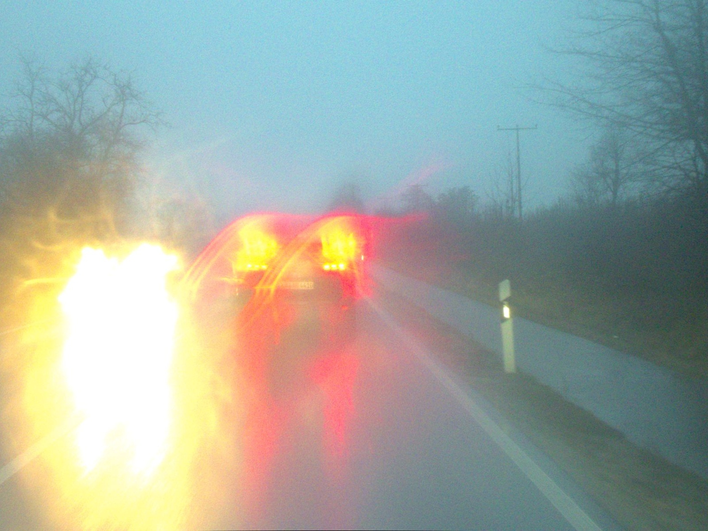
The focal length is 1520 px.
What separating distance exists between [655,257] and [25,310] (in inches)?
949

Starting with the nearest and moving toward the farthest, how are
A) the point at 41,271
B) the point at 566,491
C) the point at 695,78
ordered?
the point at 566,491 → the point at 695,78 → the point at 41,271

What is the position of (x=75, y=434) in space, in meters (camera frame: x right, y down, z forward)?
(-2.16, 1.31, 11.75)

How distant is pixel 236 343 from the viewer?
20.9 m

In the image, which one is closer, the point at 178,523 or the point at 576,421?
the point at 178,523

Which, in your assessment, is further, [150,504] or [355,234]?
[355,234]

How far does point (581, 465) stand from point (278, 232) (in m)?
10.5

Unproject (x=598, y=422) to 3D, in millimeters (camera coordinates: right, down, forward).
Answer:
(2139, 1362, 13302)

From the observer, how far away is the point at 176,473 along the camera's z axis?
9.72 metres

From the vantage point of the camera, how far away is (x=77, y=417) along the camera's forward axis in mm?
12320

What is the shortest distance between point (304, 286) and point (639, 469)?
1029 cm

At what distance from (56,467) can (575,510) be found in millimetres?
3648

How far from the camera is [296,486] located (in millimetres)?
20711

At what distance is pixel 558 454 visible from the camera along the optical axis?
11169mm

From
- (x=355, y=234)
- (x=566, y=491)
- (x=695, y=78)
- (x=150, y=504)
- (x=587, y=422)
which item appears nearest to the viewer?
(x=150, y=504)

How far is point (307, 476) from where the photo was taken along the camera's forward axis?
20.7 meters

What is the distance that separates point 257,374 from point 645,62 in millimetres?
24685

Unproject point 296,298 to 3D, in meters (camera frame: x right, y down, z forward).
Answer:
(-0.79, 0.45, 20.84)

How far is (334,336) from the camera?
68.7 ft

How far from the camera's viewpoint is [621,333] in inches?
1087

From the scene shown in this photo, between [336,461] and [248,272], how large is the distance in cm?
283

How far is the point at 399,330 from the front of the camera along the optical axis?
2084 cm
